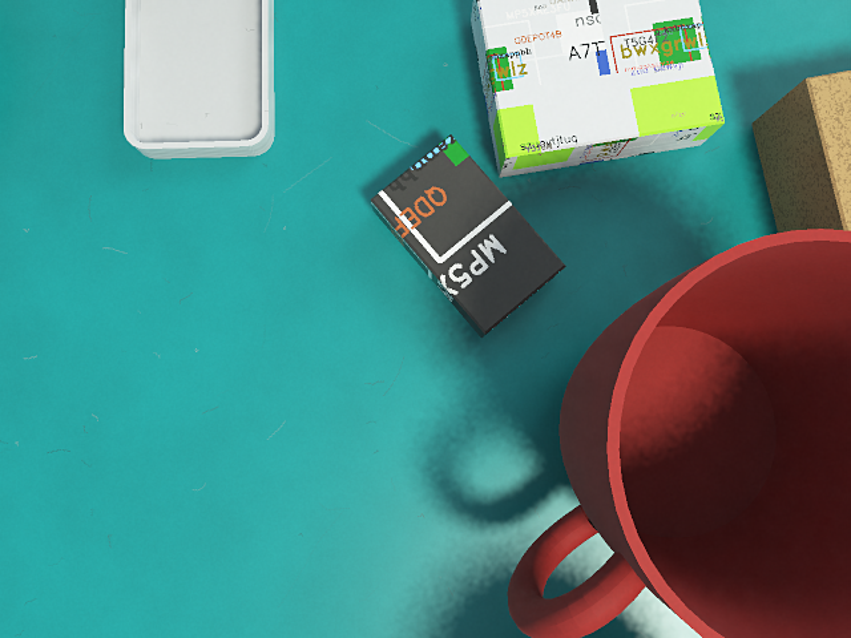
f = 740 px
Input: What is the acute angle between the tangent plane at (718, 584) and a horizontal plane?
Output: Approximately 84°
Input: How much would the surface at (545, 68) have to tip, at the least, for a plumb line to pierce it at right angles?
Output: Approximately 0°
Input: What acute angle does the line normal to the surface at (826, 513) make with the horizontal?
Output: Approximately 6°
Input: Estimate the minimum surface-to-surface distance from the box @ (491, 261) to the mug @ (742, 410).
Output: Approximately 2.5 cm
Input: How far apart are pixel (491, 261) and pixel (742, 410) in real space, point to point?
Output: Approximately 10.4 cm
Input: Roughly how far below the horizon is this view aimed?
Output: Approximately 84°
